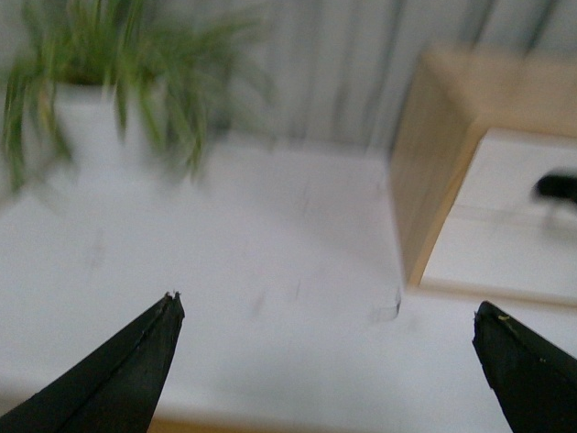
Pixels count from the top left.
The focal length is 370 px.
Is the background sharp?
No, it's very blurry
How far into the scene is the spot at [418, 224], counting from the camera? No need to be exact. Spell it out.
forty centimetres
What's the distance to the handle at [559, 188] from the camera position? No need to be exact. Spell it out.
thirty-two centimetres
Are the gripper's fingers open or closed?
Open, spread wide apart
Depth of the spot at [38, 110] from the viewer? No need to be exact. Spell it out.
forty-eight centimetres
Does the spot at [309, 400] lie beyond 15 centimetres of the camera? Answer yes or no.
yes
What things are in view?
A green plant in a white pot, a white surface, a tan and white box-like unit with a dark part on its front, and two black gripper fingers.
